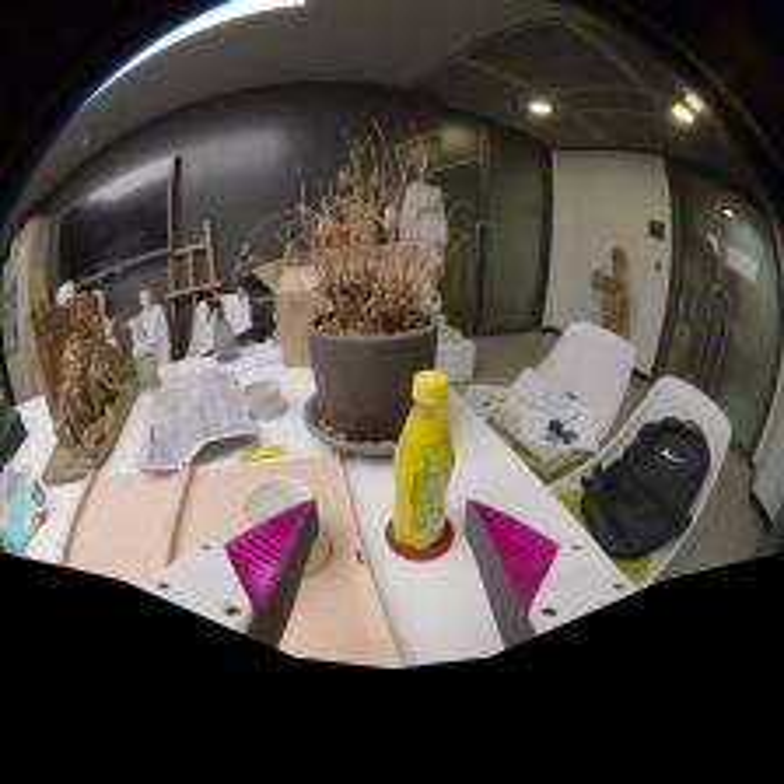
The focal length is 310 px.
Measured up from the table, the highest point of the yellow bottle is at 23 cm.
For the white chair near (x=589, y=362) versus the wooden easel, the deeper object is the wooden easel.
